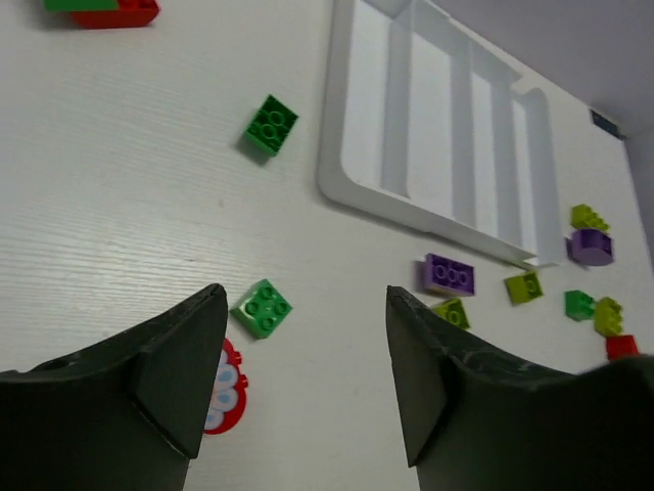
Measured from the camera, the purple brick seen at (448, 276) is 40 cm away.
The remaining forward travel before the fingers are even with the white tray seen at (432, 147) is 30 cm.
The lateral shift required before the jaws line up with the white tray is 13 cm to the right.
